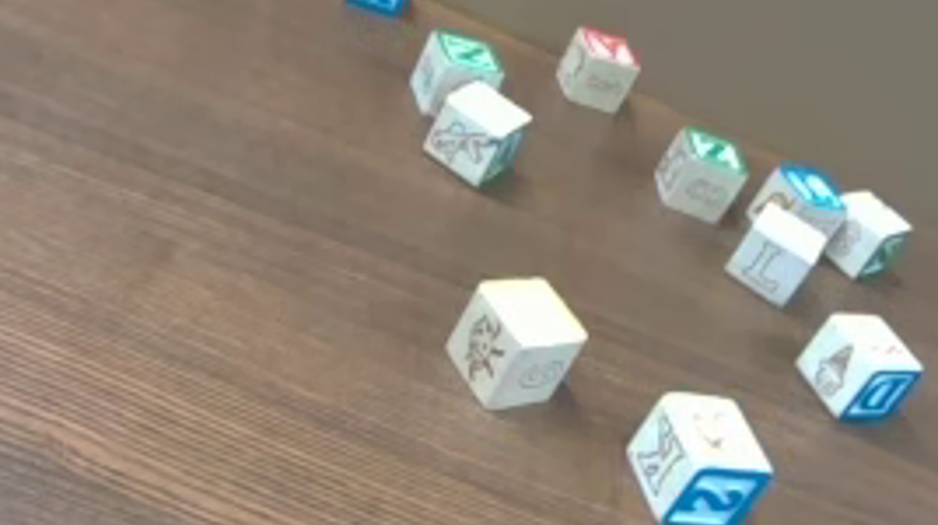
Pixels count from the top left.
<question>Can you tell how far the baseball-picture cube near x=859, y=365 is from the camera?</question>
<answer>44.0 centimeters</answer>
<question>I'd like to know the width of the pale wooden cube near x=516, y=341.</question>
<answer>3.9 centimeters</answer>
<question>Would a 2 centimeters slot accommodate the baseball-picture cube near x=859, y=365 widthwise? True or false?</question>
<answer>false</answer>
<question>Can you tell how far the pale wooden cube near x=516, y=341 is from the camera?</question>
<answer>36.1 centimeters</answer>
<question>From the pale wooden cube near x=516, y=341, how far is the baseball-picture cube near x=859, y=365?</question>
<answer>16.0 centimeters</answer>
